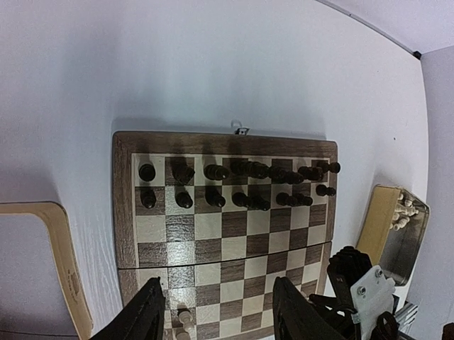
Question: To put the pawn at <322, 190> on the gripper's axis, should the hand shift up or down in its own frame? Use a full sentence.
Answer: For pointing at the pawn at <322, 190>, the required vertical shift in the gripper frame is down.

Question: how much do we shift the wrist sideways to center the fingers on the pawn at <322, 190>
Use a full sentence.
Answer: The horizontal offset in the image from the tool tip to the pawn at <322, 190> is 13.3 cm to the right.

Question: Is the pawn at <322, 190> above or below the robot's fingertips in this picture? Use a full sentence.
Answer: The pawn at <322, 190> appears above the robot's fingertips in the picture.

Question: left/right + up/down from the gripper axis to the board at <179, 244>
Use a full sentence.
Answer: The in-plane displacement from the gripper axis to the board at <179, 244> amounts to 4.4 cm to the left and 9.4 cm down.

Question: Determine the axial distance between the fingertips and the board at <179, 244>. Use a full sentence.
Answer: Along the tool axis, the board at <179, 244> sits beyond the tool tip by 12.5 cm.

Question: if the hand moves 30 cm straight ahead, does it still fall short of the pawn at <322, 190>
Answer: Nope.

